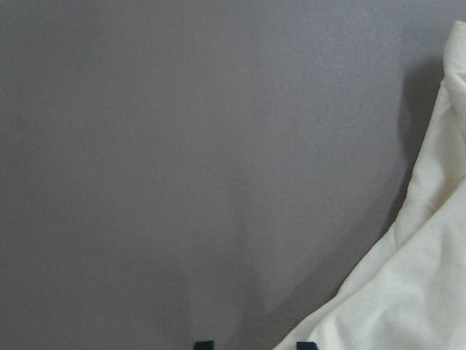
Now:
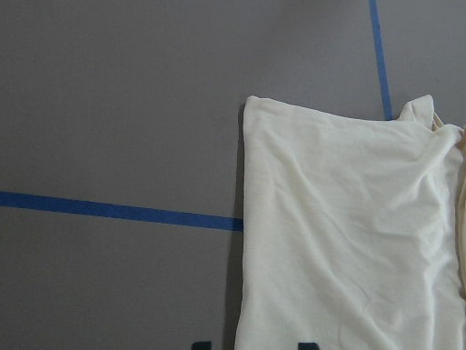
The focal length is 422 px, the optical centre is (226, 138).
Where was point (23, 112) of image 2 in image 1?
out of view
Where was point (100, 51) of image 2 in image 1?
out of view
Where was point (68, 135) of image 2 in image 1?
out of view
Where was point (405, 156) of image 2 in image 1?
out of view
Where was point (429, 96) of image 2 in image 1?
out of view
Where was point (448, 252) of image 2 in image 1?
out of view
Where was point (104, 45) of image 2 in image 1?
out of view
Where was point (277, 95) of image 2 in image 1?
out of view
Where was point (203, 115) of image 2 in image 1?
out of view
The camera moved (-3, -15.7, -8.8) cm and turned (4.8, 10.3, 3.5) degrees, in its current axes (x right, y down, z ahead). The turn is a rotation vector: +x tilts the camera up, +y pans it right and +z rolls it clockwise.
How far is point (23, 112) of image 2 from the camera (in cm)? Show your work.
Same point in image 1: out of view, so can't triangulate
Estimated depth: about 31.4 cm
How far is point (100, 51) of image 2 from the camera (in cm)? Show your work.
Same point in image 1: out of view, so can't triangulate
Estimated depth: about 35.4 cm
